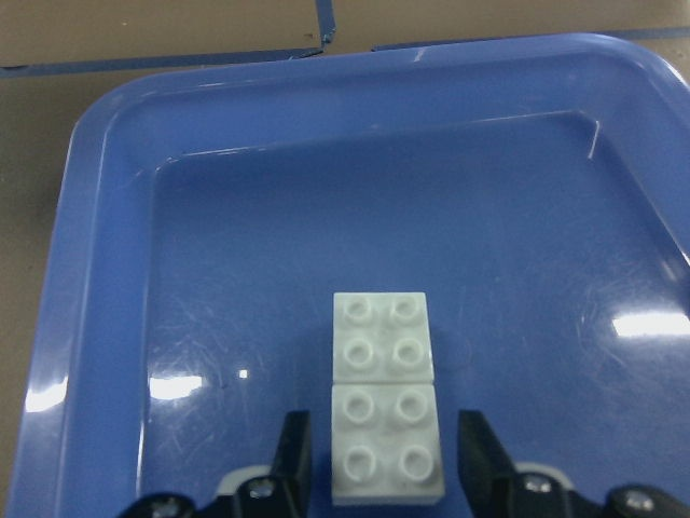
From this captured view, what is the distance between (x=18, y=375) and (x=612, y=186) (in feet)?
0.840

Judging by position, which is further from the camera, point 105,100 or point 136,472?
point 105,100

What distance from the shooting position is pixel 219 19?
0.303 meters

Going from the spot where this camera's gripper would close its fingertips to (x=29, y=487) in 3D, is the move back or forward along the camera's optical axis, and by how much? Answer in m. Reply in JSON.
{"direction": "back", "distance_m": 0.027}

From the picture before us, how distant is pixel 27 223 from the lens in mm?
218

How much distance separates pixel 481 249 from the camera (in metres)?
0.210

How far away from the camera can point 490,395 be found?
0.578ft

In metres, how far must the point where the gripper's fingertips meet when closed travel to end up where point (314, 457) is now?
0.024

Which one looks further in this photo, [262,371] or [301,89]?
[301,89]

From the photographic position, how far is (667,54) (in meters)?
0.286

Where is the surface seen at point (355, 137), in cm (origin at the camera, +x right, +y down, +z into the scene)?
(0.4, -5.9, 24.6)

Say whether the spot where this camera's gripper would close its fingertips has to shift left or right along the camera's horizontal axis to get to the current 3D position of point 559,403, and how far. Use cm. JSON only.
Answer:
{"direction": "right", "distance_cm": 6.2}

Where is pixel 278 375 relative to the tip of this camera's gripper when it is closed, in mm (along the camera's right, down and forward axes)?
(-36, -16, 20)

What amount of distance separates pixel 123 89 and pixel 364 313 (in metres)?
0.148

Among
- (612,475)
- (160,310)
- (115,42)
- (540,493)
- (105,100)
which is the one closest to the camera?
(540,493)

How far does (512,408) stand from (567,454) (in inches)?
0.86

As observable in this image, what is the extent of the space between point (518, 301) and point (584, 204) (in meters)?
0.062

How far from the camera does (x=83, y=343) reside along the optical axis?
0.521 ft

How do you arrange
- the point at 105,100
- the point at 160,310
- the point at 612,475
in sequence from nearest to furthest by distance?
the point at 612,475, the point at 160,310, the point at 105,100

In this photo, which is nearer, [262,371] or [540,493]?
[540,493]

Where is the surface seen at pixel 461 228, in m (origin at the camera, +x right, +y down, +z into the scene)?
(0.049, -0.013, 0.216)

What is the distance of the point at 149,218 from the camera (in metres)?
0.218

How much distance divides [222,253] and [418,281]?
3.22 inches

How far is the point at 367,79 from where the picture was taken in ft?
0.752

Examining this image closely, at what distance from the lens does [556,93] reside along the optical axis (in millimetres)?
249

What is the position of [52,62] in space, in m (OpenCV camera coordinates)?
(-0.166, -0.111, 0.280)

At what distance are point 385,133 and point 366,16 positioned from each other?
104 millimetres
